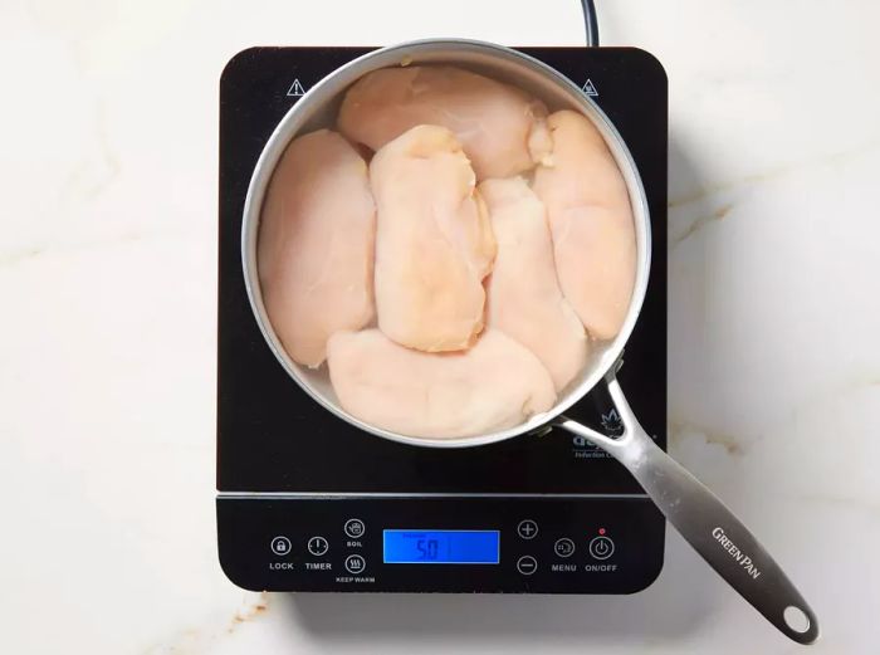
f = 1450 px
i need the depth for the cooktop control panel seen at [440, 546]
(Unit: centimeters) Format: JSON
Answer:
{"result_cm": 95.1}
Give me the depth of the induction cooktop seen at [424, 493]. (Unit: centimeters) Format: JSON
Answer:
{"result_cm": 94.8}
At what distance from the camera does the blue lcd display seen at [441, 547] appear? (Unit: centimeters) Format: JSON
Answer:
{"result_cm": 95.1}
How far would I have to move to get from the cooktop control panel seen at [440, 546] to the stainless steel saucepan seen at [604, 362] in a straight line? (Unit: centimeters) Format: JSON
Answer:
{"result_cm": 18.7}
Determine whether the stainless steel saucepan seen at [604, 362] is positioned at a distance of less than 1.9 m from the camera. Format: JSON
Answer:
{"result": true}
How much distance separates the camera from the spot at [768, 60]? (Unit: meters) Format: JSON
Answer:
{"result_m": 1.005}
